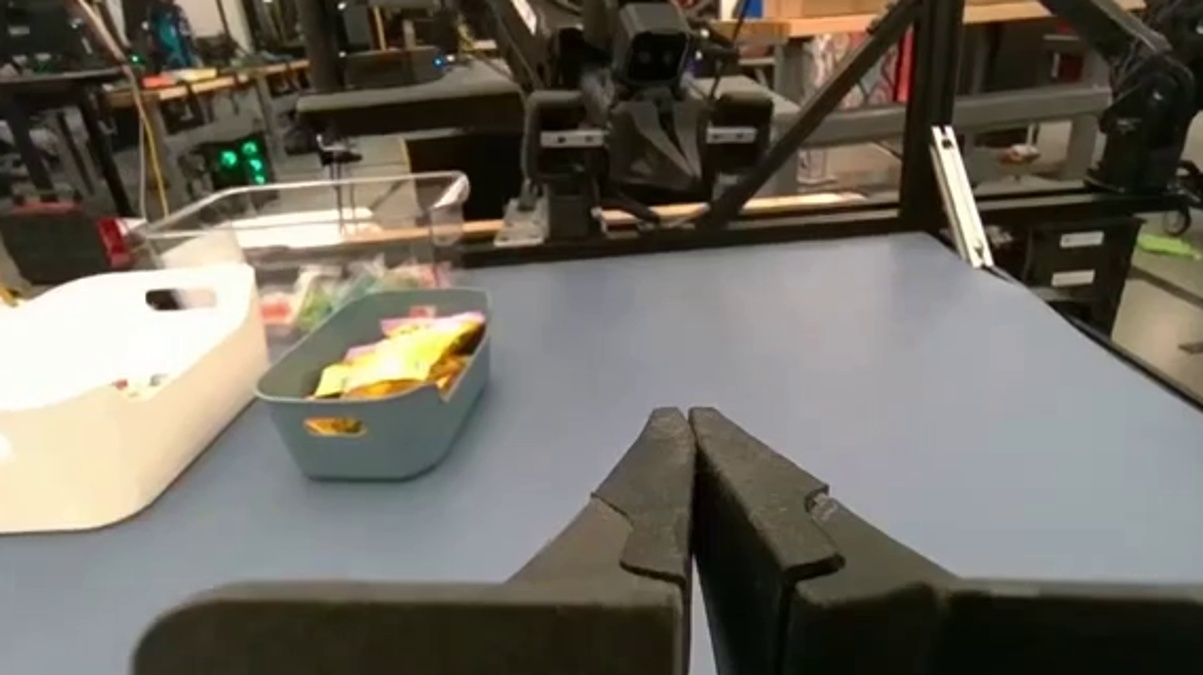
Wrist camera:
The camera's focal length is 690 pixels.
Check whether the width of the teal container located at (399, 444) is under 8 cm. No.
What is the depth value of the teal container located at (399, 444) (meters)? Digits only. 0.369
